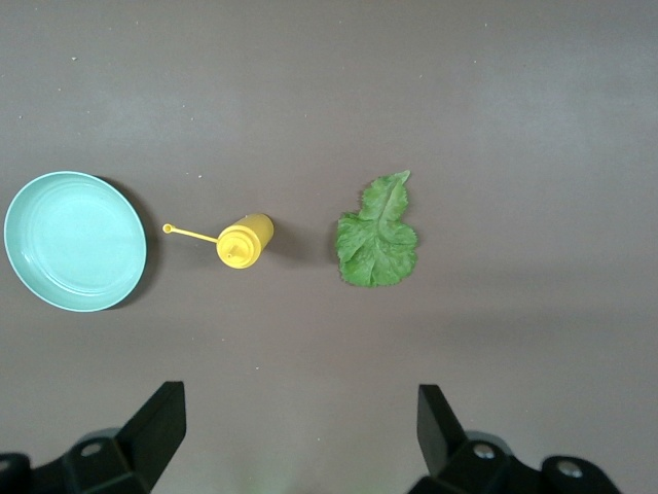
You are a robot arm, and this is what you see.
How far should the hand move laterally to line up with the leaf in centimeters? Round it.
Right: 8 centimeters

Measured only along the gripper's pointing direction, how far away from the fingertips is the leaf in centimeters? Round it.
40 centimeters

